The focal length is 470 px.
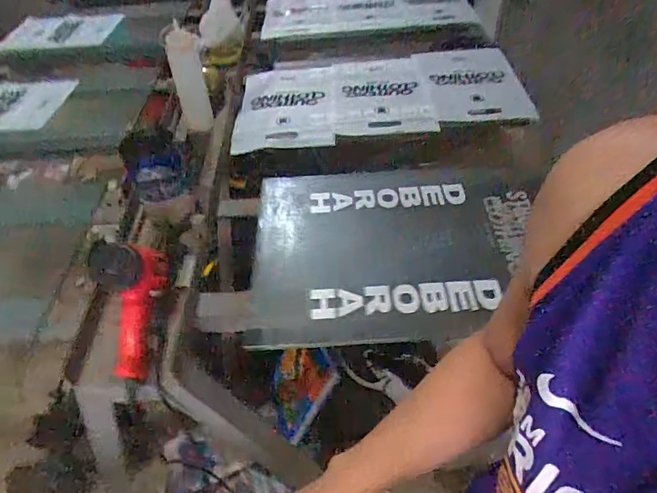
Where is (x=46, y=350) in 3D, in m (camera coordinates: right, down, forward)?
(-0.960, 0.353, 1.581)

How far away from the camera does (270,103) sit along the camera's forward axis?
3.933 feet

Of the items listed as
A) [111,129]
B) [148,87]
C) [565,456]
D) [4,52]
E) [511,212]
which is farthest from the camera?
[4,52]

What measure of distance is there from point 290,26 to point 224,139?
50.9cm

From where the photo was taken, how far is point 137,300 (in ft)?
2.213

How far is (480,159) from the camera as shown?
102.3 centimetres

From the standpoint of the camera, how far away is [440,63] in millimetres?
1278

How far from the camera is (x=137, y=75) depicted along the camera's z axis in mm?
1141

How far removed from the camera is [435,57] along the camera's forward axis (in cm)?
130.3

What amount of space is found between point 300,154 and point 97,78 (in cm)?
59.0

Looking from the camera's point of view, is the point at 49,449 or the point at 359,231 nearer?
the point at 359,231

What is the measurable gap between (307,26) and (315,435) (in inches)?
47.75

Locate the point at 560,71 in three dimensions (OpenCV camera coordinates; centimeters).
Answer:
(56.1, -42.4, 112.5)

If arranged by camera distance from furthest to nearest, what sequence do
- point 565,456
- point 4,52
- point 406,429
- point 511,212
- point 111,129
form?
point 4,52
point 111,129
point 511,212
point 406,429
point 565,456

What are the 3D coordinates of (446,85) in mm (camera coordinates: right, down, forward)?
(305, -413, 1198)

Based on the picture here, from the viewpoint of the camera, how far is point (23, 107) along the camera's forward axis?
1.246 m

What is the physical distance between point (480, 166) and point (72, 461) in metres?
1.343

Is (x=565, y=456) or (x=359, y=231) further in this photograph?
(x=359, y=231)

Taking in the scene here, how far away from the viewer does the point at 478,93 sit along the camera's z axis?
1.172 metres

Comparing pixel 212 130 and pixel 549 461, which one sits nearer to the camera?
pixel 549 461

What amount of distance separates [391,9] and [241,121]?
2.211ft

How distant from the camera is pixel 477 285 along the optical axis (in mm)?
752

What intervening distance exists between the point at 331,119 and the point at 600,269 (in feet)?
3.026
